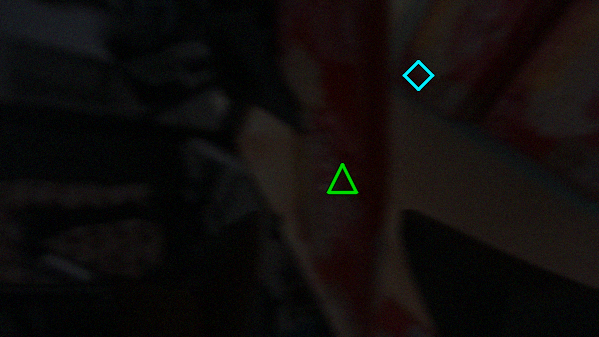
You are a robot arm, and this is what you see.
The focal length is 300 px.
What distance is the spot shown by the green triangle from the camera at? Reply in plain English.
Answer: Maybe 0.5 ft.
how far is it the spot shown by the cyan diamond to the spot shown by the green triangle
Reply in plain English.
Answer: It comes to 0.7 ft.
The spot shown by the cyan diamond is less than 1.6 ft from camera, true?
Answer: yes
